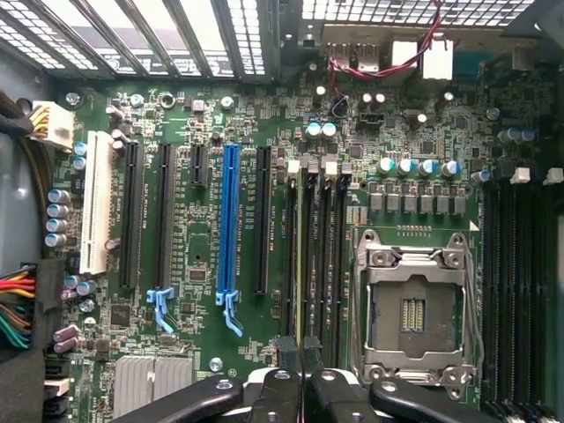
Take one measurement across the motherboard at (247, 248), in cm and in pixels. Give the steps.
True span ≈ 29.4 cm
Edge pixels: (51, 253), (515, 242)
Apparent span = √((515 − 51)² + (253 − 242)²) = 464 px
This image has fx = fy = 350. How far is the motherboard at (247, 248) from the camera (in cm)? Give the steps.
Distance from the camera = focal length × true span / apparent span = 350 × 29.4 / 464 = 22.2 cm
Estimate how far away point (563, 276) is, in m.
0.22
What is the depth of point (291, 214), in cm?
22.0
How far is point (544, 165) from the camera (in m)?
0.22
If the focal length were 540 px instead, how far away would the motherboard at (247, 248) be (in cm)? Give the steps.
Distance from the camera = focal length × true span / apparent span = 540 × 29.4 / 464 = 34.2 cm
